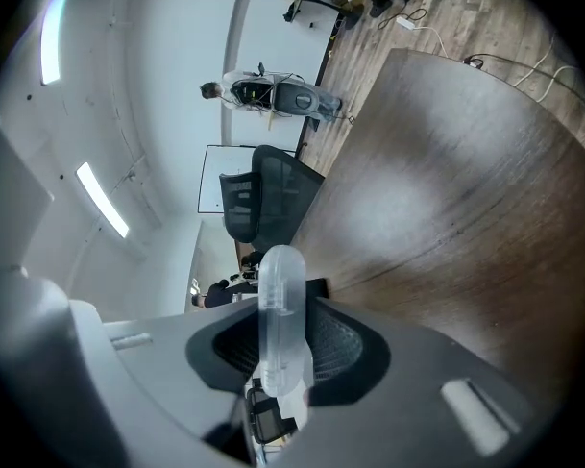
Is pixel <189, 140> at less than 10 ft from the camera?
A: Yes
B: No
A
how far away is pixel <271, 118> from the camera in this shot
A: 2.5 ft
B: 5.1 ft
B
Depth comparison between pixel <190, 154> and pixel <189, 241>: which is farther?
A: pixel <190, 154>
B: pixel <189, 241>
B
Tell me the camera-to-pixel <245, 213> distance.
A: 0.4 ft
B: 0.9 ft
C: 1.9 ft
C
